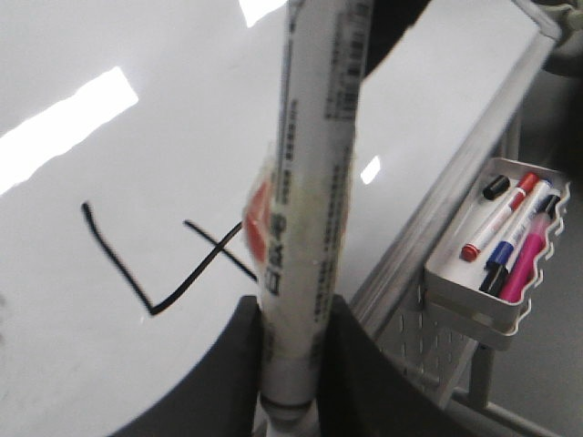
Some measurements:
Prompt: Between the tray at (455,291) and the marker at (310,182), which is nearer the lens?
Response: marker

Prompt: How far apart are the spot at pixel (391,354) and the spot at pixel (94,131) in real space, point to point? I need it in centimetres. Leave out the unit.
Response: 32.3

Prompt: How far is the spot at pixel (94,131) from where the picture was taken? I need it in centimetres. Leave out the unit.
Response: 19.6

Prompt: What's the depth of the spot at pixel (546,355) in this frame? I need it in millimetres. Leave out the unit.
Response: 1066

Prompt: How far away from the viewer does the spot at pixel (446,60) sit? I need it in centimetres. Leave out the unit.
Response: 33.5

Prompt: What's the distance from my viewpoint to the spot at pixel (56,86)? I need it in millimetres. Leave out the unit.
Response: 197

